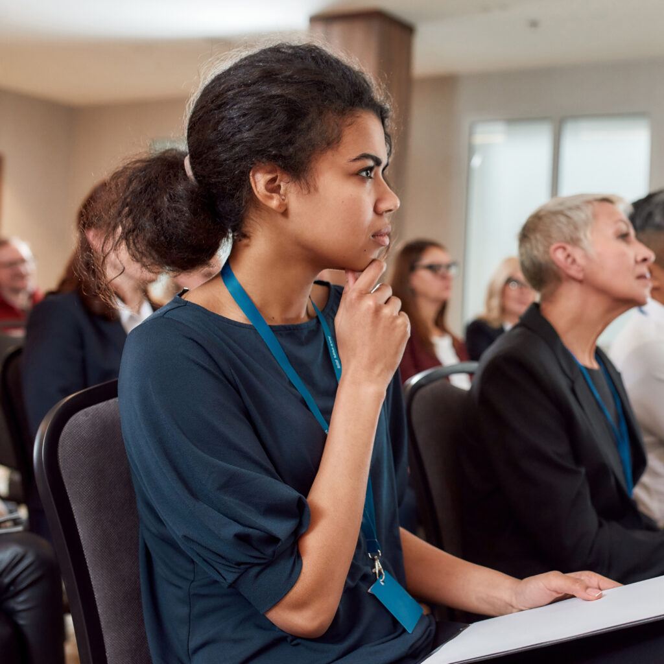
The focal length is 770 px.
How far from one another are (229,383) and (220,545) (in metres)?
0.20

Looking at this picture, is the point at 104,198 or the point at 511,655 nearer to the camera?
the point at 511,655

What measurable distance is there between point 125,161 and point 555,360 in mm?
962

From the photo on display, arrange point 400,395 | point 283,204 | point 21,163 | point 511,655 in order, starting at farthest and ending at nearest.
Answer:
1. point 21,163
2. point 400,395
3. point 283,204
4. point 511,655

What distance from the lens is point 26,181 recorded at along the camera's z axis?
9.31m

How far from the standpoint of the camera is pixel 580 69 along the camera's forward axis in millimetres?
7215

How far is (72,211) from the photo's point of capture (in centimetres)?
882

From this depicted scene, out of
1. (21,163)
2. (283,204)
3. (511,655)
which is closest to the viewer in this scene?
(511,655)

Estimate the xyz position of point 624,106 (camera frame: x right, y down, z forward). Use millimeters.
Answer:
(2660, -2057, 7020)

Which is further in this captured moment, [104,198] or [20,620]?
[20,620]

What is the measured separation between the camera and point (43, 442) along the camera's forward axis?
1006 mm

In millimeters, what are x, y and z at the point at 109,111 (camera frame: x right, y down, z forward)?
(-2775, -2750, 9633)

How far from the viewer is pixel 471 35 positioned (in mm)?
6578

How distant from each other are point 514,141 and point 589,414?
6421 millimetres

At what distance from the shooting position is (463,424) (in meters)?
1.68

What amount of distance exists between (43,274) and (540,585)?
948cm

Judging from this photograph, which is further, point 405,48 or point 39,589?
point 405,48

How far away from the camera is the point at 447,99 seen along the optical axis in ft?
25.6

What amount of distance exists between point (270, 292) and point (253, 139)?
0.22m

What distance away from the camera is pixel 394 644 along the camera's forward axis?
3.32 ft

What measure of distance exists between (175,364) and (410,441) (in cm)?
76

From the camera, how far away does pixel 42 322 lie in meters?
2.32

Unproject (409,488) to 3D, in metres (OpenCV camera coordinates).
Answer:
(0.21, 0.42, 2.08)
